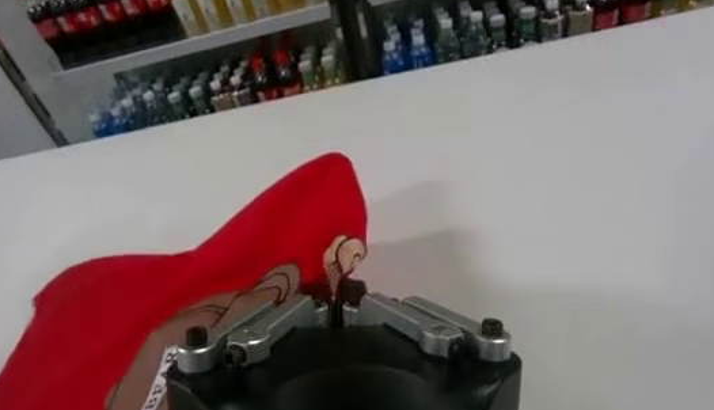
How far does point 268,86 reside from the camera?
1.337m

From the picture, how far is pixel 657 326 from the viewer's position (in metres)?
0.216

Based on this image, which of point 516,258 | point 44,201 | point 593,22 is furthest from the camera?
point 593,22

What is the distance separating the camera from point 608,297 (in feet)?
0.768

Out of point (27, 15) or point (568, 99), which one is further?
point (27, 15)

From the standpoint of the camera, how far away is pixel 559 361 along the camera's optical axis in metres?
0.214

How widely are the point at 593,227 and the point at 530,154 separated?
0.288 feet

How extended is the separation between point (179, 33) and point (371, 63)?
0.558 metres

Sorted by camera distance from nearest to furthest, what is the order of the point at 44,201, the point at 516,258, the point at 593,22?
the point at 516,258, the point at 44,201, the point at 593,22

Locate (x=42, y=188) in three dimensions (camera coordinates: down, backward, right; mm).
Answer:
(-19, -483, -350)

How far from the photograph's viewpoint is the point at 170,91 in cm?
143.2

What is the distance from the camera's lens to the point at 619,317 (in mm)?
224

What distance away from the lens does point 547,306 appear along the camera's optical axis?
23.8cm

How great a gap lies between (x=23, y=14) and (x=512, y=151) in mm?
1480

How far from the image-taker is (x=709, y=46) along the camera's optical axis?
408 millimetres

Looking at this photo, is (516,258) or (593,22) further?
(593,22)

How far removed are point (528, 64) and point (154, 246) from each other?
1.289 ft

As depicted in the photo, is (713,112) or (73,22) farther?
(73,22)

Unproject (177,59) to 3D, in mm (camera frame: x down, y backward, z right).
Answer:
(-500, -1516, -619)

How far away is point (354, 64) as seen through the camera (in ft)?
3.940

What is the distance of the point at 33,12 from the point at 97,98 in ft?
1.034

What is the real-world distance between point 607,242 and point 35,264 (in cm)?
43.5

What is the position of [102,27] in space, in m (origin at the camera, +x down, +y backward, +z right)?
(-0.503, -1.247, -0.724)
